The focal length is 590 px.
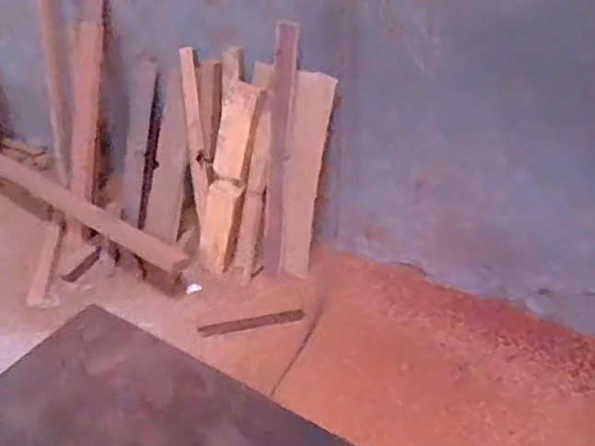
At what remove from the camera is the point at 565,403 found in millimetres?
1524

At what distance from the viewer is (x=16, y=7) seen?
7.427 ft

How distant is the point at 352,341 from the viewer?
1692mm

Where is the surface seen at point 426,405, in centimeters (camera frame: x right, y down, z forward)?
(35.2, 49.7, 159.8)

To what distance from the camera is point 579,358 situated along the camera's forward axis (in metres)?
1.604

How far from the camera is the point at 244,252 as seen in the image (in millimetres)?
1865

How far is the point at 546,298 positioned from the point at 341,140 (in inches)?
29.22

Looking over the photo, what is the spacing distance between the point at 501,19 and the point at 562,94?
227 mm

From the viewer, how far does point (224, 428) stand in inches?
24.71

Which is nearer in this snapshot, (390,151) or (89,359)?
(89,359)

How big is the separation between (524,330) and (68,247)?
1.453 metres

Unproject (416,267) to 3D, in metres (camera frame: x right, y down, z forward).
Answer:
(0.378, 0.141, 1.860)

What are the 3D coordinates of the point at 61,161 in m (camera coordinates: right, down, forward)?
(-0.807, -0.209, 2.006)

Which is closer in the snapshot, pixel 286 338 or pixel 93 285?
pixel 286 338

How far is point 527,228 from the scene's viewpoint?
1589 millimetres

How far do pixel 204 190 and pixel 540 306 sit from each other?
1068 millimetres

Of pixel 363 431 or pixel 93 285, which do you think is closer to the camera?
pixel 363 431

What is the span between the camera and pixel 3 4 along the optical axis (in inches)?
88.03

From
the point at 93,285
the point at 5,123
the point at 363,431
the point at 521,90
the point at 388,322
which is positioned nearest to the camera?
the point at 521,90

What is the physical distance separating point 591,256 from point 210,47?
1.288 meters

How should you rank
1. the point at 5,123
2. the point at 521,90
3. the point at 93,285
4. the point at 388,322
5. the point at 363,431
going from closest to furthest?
1. the point at 521,90
2. the point at 363,431
3. the point at 388,322
4. the point at 93,285
5. the point at 5,123

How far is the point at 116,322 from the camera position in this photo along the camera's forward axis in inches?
29.46

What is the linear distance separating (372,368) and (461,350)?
25.9cm
